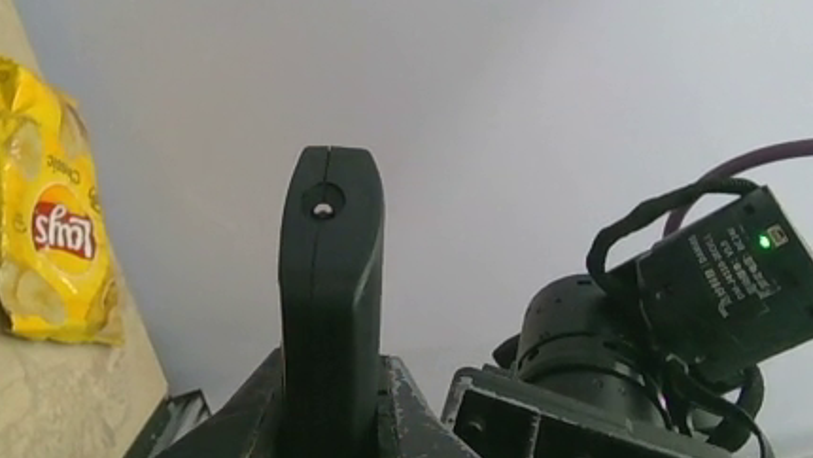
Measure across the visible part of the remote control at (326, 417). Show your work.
Real size ≈ 1.3 cm
Edges: (284, 417), (375, 417)
Size in the image = 375 − 284 = 91 px
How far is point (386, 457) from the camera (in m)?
0.090
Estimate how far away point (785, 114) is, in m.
0.745
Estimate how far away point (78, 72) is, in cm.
75.0
